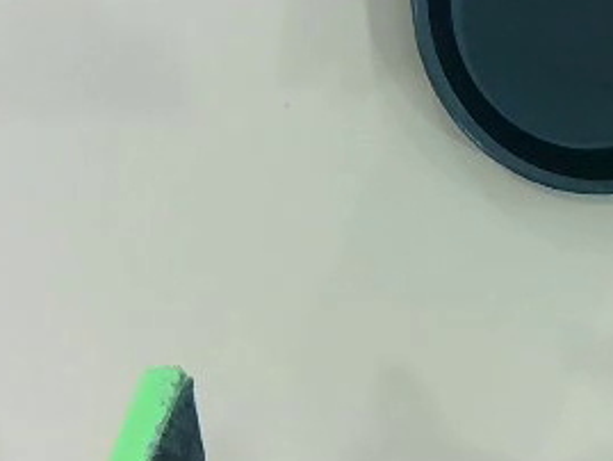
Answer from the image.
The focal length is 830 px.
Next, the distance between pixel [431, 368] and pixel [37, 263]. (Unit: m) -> 0.137 metres or so.
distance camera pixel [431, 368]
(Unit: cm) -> Around 27.2 centimetres.
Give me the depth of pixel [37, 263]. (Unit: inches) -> Roughly 10.5 inches from the viewpoint.
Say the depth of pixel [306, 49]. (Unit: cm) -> 26.1 centimetres.
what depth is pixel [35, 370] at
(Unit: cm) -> Roughly 27.1 centimetres.
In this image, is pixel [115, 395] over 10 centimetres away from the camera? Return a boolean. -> true
